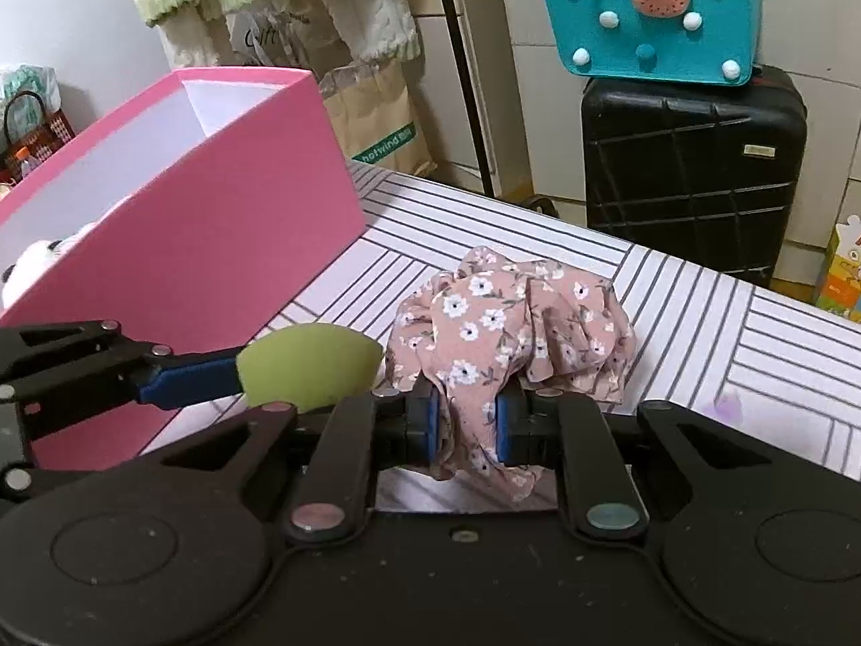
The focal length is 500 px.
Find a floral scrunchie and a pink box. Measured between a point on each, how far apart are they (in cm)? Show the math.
Floral scrunchie: pixel (511, 324), depth ≈ 11.6 cm
Pink box: pixel (217, 224), depth ≈ 22.2 cm
Offset across the image ≈ 13.5 cm
Depth offset = 22.2 - 11.6 = 10.6 cm
Straight-line distance = √(offset across the image² + depth offset²) = √(13.5² + 10.6²) = 17.2 cm
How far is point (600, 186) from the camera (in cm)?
78.2
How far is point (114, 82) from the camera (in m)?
1.124
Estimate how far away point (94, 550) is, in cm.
3.9
